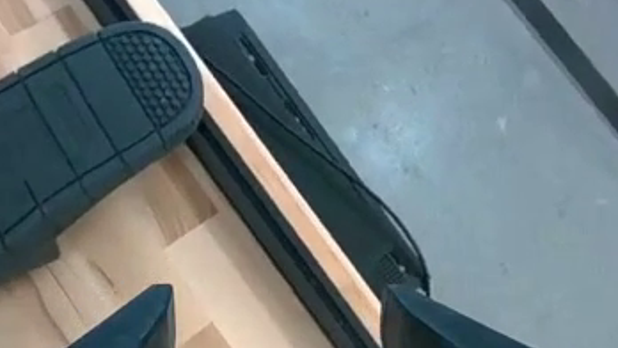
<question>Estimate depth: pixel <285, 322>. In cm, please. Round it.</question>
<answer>36 centimeters.</answer>
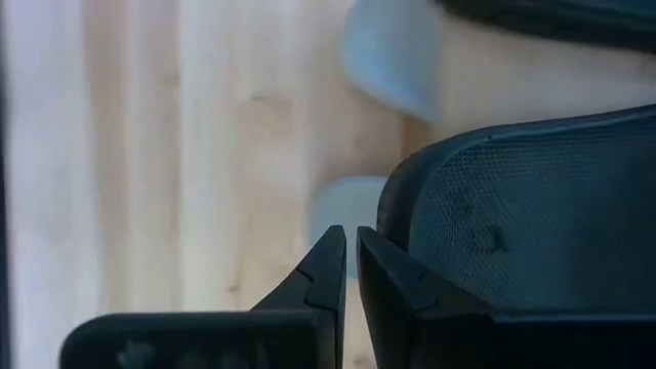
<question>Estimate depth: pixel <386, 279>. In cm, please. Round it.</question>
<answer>7 centimeters.</answer>
